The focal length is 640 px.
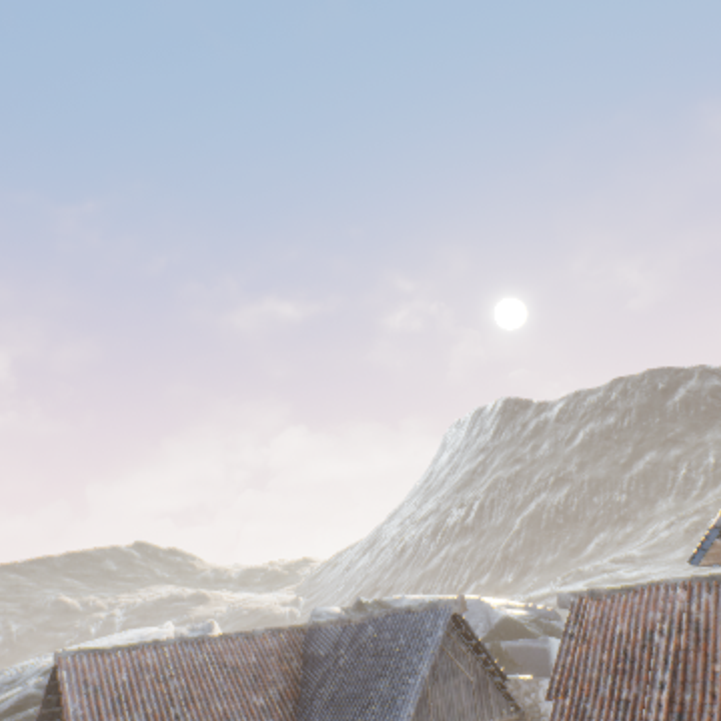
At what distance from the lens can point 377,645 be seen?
18.8 meters

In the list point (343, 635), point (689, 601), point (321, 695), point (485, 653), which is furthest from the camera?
point (343, 635)

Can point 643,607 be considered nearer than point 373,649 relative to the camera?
Yes

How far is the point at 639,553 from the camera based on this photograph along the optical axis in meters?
76.0

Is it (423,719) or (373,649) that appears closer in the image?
(423,719)

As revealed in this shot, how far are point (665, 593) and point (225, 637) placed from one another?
13.6 m

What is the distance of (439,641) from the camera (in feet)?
55.3

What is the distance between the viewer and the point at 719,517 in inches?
291

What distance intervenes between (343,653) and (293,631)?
3.28 m

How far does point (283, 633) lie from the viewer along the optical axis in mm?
22322

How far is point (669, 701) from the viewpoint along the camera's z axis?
1174 centimetres

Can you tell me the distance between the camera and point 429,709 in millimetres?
16565

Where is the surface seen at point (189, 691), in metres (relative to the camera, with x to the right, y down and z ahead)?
(-4.67, 9.10, 18.85)

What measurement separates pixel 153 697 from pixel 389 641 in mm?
6471

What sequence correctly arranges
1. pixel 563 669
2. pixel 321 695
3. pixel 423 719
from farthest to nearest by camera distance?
pixel 321 695 > pixel 423 719 > pixel 563 669

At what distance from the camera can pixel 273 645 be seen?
21651mm

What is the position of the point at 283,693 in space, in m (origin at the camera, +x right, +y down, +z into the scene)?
(-2.19, 9.74, 19.90)

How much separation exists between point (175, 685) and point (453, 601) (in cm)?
815

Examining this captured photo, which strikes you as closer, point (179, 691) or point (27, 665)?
point (179, 691)

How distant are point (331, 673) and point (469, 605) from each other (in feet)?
62.4

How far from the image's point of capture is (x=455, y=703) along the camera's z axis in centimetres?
1710

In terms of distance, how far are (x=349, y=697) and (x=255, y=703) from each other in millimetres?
3026

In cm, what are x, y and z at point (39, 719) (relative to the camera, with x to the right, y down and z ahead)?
(-881, 984, 1905)
